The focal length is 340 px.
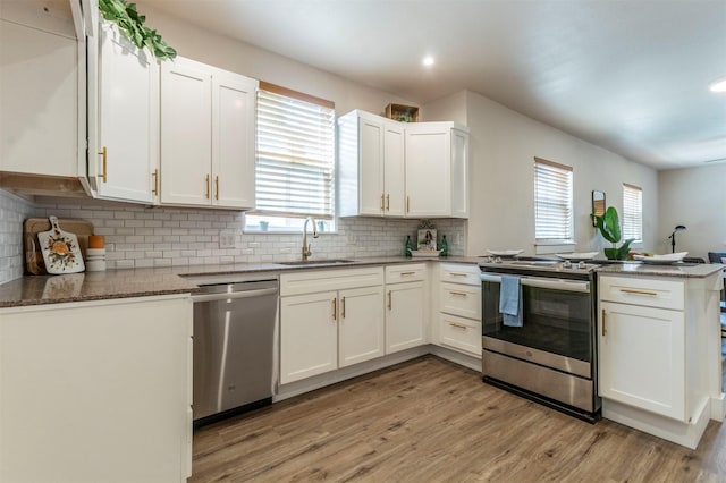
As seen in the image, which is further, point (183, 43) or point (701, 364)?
point (183, 43)

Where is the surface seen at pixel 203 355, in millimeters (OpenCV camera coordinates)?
(-938, 671, 2020)

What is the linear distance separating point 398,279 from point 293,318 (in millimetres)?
1047

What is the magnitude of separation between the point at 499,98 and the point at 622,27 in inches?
53.6

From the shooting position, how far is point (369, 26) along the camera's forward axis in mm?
2562

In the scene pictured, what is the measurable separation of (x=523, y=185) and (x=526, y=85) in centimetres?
126

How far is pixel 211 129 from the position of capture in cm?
236

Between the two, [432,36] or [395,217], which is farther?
[395,217]

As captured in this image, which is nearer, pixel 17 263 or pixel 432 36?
pixel 17 263

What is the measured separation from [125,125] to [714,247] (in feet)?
33.0

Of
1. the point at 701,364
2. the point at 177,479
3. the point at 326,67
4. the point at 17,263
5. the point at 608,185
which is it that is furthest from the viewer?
the point at 608,185

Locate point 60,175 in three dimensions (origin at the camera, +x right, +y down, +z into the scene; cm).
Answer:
(-121, -27, 138)

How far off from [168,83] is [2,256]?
132 cm

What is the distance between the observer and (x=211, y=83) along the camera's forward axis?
7.74 ft

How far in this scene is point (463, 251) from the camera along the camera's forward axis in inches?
146

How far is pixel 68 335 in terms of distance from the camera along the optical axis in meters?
1.19

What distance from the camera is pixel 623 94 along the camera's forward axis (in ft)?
12.3

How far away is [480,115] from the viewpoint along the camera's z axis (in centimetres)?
381

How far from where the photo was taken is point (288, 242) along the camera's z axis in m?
3.04

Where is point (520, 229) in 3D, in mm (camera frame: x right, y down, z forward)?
(1972, -149, 4309)

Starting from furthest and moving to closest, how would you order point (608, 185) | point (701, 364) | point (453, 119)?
point (608, 185)
point (453, 119)
point (701, 364)

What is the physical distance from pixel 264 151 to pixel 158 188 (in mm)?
984

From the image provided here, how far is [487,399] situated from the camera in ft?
8.03
